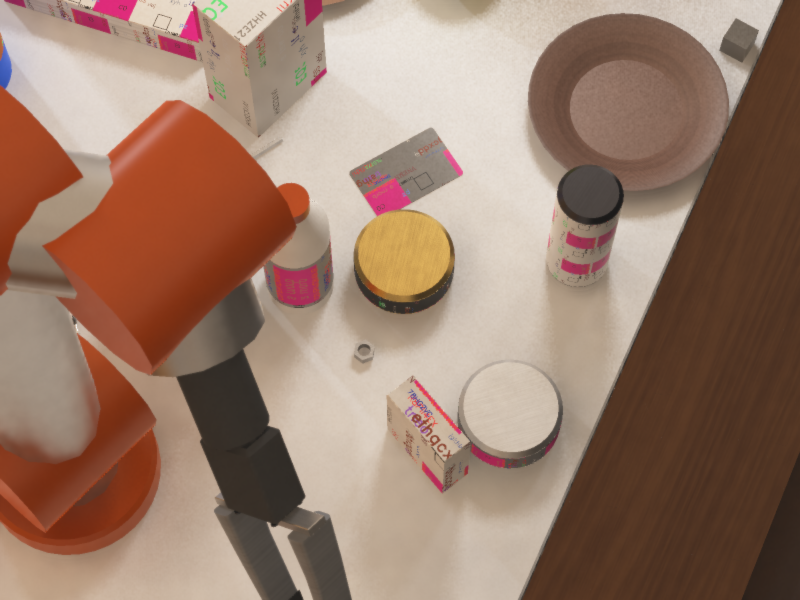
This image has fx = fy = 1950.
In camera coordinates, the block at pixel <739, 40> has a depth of 5.6 ft.
